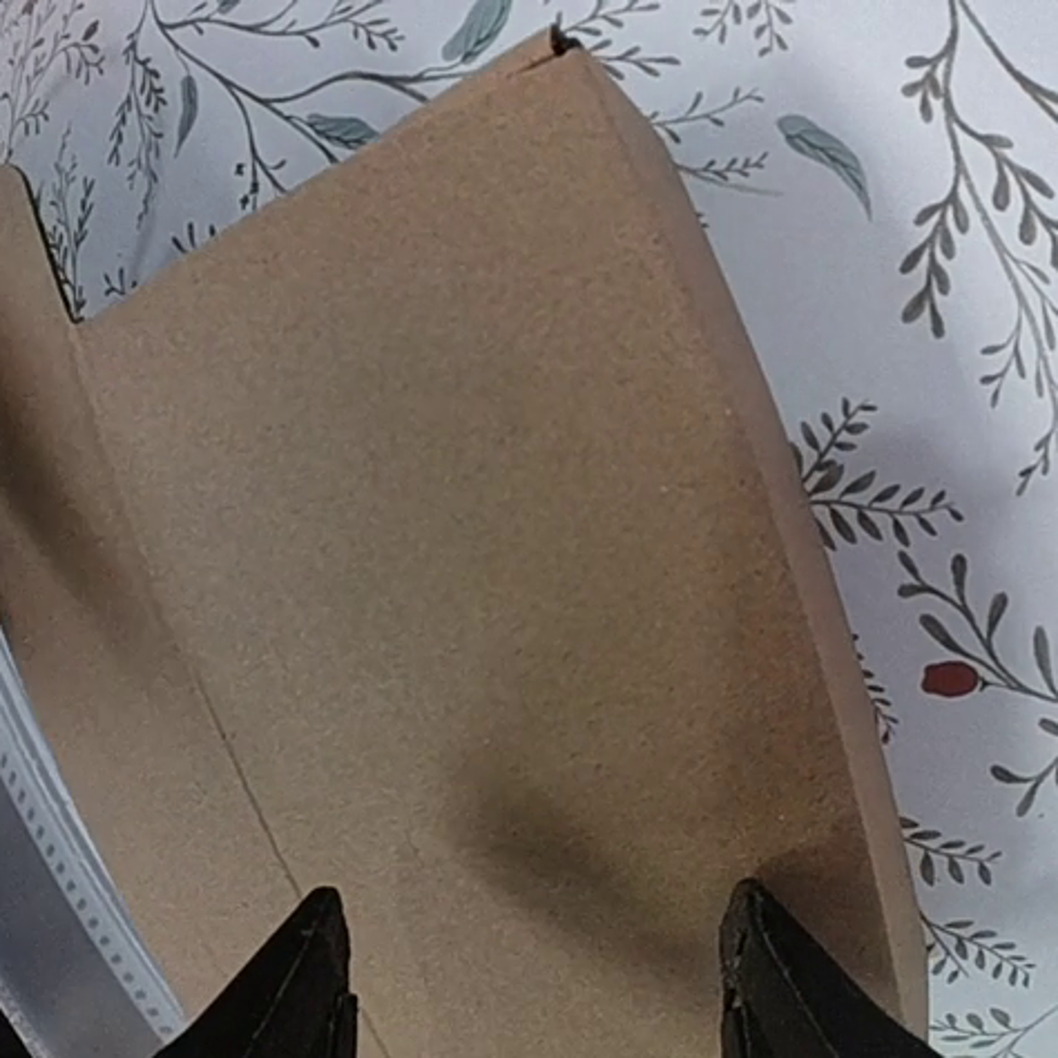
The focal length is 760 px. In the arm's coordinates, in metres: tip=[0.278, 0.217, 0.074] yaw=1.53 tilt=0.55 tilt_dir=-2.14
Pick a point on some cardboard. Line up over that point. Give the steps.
Cardboard: pixel (405, 568)
Spot straight below the gripper: (596, 850)
Error right in the image ≈ -0.031 m
Error up in the image ≈ 0.044 m
Image right, in the arm's axes = (cos(yaw), sin(yaw)) = (cos(1.53), sin(1.53)) = (0.041, 0.999)
Image up, in the arm's axes = (-sin(yaw), cos(yaw)) = (-0.999, 0.041)
Move = error right × image right + error up × image up = -0.031 × (0.041, 0.999) + 0.044 × (-0.999, 0.041) = (-0.045, -0.029) m
Target = tip + move = (0.278, 0.217) + (-0.045, -0.029) = (0.233, 0.188) m
Distance to move = √((-0.045)² + (-0.029)²) = 0.054 m
Lined up before the move (within 0.02 m)? 0.054 ≥ 0.02, so no
